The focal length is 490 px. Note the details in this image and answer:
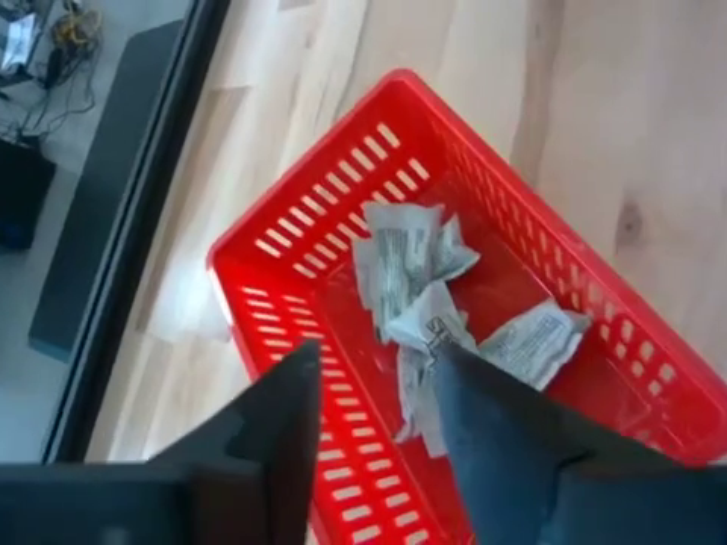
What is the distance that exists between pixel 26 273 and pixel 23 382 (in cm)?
52.7

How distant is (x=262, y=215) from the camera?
0.200 meters

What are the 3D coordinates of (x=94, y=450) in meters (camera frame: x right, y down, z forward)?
(-0.168, 0.111, 0.294)

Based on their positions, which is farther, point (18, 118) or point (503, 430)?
point (18, 118)

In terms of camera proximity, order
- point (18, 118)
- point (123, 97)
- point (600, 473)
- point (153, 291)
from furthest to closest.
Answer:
1. point (18, 118)
2. point (123, 97)
3. point (153, 291)
4. point (600, 473)

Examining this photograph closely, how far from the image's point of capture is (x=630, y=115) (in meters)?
0.192

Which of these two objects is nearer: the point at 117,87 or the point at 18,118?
the point at 117,87

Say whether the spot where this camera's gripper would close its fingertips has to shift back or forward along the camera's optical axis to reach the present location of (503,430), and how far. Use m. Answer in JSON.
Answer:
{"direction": "back", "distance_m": 0.037}

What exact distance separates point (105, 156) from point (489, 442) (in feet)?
7.694

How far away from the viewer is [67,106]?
7.809ft

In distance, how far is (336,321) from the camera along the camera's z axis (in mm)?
228

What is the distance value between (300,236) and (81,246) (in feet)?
6.858

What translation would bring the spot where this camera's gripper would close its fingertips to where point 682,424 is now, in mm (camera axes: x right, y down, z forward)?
(77, 18, 18)

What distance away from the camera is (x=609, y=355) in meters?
0.168

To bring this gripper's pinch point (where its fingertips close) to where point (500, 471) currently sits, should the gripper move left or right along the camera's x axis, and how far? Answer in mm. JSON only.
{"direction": "right", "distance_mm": 17}

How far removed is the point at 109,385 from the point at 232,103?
0.655ft

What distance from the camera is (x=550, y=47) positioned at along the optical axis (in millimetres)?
217

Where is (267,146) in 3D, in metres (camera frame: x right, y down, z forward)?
(-0.058, -0.076, 0.291)

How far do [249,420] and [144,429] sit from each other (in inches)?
9.73

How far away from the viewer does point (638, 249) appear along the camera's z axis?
17.8 centimetres

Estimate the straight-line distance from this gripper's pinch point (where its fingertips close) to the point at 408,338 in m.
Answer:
0.067

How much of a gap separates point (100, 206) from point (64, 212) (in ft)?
0.952

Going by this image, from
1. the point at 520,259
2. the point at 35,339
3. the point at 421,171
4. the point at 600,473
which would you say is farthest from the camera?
the point at 35,339

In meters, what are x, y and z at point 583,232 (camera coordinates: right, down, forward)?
(0.082, -0.015, 0.189)

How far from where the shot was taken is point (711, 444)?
4.23 inches

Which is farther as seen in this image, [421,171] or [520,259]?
[421,171]

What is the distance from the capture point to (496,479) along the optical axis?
0.076m
